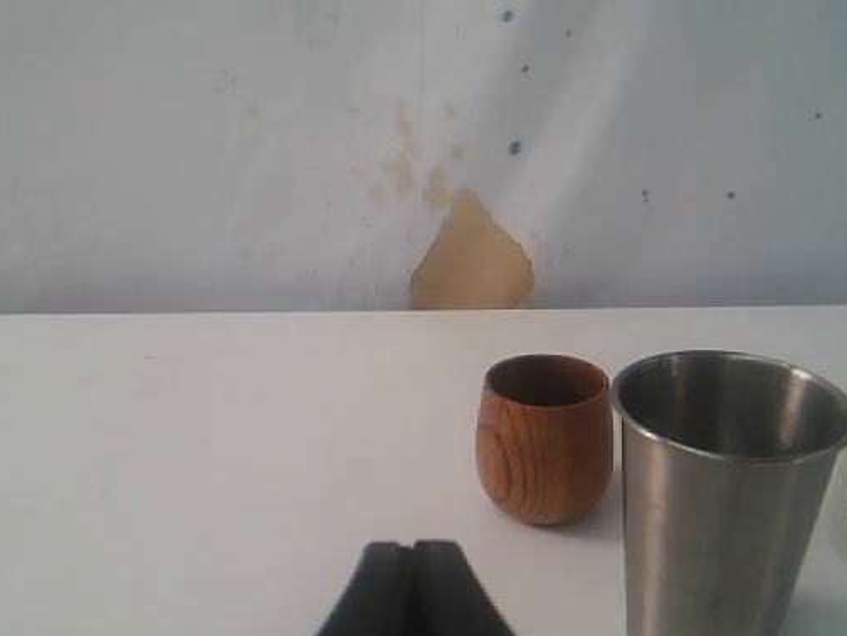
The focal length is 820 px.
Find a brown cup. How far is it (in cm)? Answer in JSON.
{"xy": [543, 438], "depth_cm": 40.6}
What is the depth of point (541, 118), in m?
0.677
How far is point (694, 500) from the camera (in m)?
0.298
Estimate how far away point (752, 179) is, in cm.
69.3
